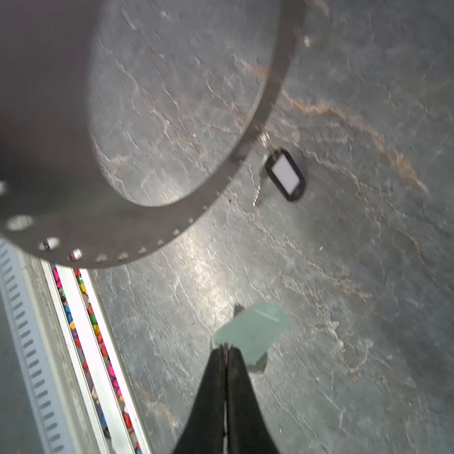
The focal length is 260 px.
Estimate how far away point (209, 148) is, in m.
0.241
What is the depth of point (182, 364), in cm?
23.3
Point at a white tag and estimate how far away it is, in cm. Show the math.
Pixel: (283, 171)
Edge pixels: (276, 160), (296, 188)
Size in pixels = √((296 - 276)² + (188 - 160)²) = 34 px
Real size ≈ 2.8 cm
Distance = focal length · real size / size in pixels = 260 · 2.8 / 34 = 21.4 cm
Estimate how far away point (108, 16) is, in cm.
29.6
